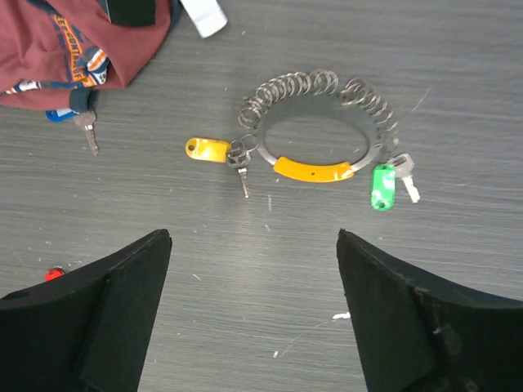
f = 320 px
Is the green-tagged key over 4 centimetres across? Answer in JSON.
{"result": false}
Toward the yellow tag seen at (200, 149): must the green-tagged key shift left or right in the frame? Answer in JSON.
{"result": "left"}
Pretend the robot grabs the red cloth seen at (33, 55) and brings it to the yellow tag. Does the gripper carry it left or right in the frame? Answer in JSON.
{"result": "right"}
The red cloth seen at (33, 55) remains still. In the picture, must the yellow tag travel down or up to get to it? Answer in JSON.
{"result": "up"}
